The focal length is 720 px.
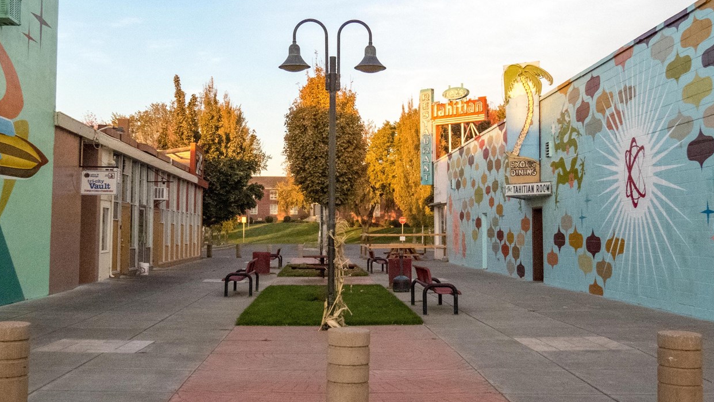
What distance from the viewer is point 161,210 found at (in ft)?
99.3

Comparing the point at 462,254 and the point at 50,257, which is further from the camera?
the point at 462,254

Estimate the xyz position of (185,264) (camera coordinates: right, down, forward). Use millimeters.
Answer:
(-7968, 2939, 33346)

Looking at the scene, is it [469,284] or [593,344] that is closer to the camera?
[593,344]

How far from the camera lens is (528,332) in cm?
1115

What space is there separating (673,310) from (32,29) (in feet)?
47.6

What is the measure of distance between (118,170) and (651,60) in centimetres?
1283

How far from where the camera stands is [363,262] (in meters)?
33.2

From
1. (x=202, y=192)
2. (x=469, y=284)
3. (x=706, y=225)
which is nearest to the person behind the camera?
(x=706, y=225)

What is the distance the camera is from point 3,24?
13.9 metres

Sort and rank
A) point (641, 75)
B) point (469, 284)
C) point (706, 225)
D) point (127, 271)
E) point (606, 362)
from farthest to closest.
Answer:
point (127, 271) > point (469, 284) > point (641, 75) > point (706, 225) > point (606, 362)

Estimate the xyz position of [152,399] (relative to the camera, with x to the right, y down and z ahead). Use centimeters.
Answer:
(-191, 185, 669)

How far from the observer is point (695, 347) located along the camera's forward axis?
541 centimetres

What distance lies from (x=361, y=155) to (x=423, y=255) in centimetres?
979

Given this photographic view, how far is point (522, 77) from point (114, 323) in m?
15.3

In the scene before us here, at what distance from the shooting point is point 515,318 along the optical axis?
509 inches

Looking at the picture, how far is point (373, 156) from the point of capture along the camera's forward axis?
65.6 metres

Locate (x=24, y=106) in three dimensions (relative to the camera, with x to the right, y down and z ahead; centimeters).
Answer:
(-706, -200, 1518)

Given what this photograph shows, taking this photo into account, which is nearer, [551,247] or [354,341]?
[354,341]

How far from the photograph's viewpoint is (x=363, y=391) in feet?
17.7

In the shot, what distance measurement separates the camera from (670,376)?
5.42 metres

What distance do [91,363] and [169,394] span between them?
1946 millimetres

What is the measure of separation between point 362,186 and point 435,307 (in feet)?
71.0
